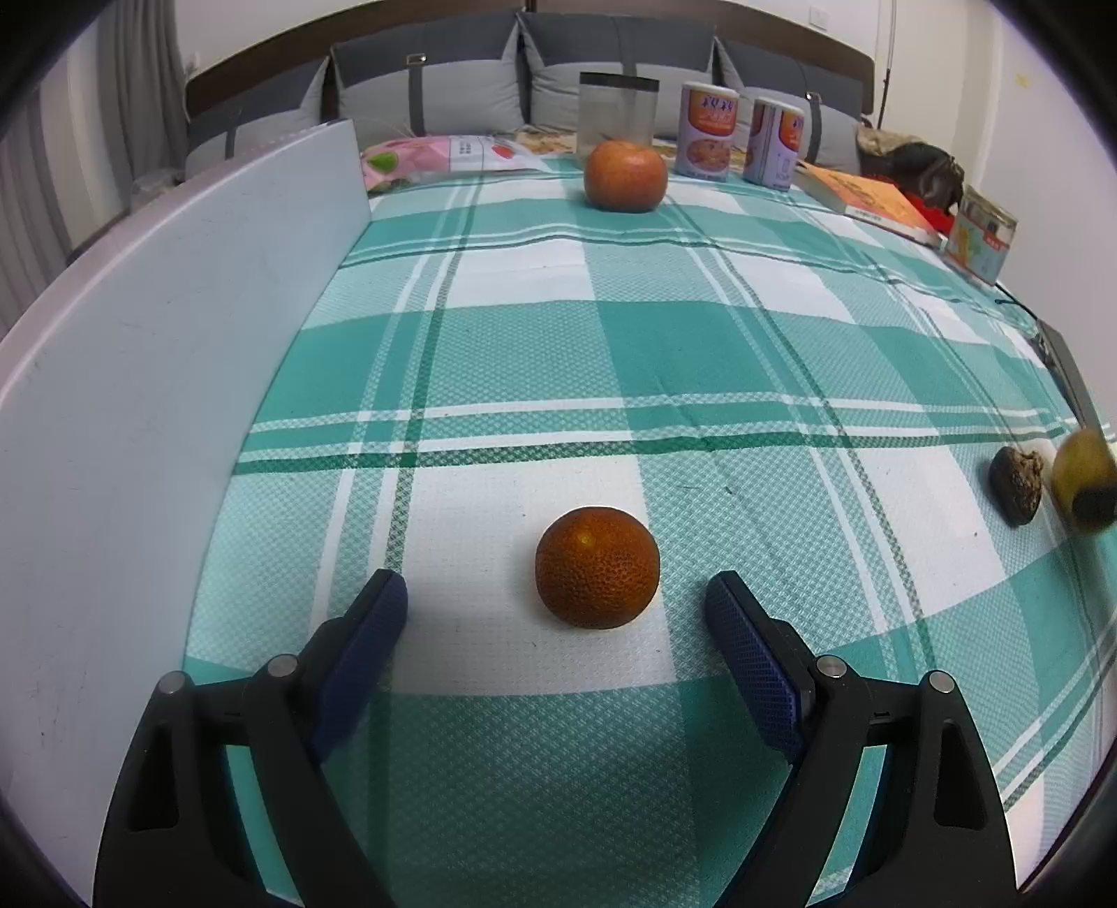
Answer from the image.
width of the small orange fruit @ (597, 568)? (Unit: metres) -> I'd estimate 0.030 m.
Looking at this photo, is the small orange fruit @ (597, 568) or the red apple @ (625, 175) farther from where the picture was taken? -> Farther: the red apple
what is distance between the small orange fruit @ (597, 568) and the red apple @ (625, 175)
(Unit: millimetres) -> Looks like 298 mm.
